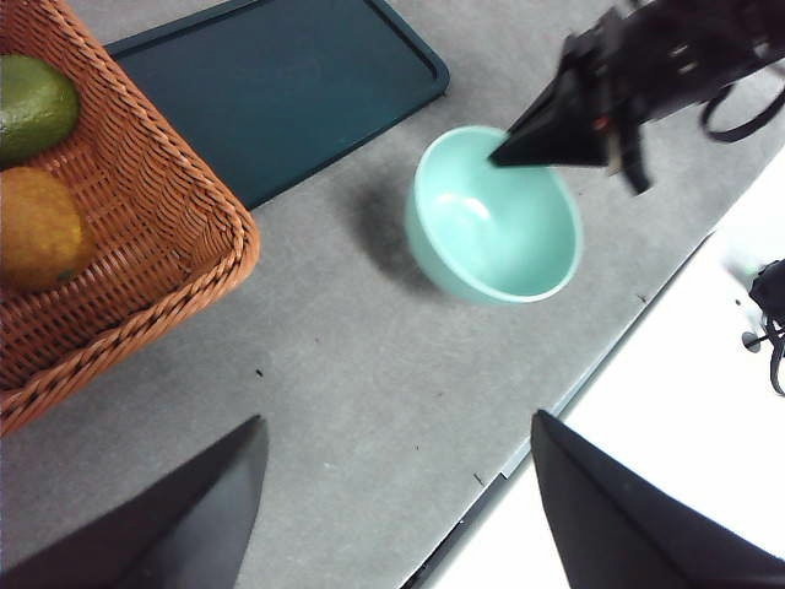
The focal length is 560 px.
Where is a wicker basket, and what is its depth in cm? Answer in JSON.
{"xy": [149, 282], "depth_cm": 34.9}
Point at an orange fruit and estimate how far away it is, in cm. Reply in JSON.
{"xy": [37, 226], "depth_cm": 29.5}
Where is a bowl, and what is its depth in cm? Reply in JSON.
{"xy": [493, 215], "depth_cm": 43.0}
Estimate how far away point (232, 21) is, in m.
0.458
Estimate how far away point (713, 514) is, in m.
0.408
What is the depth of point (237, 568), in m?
0.107
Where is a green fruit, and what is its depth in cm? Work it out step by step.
Pixel: (31, 103)
Endpoints: (40, 59), (40, 153)
Apparent size = 153 - 59 = 94 px
True size ≈ 5.5 cm
Distance from the camera = focal length · true size / apparent size = 560 · 5.5 / 94 = 32.8 cm
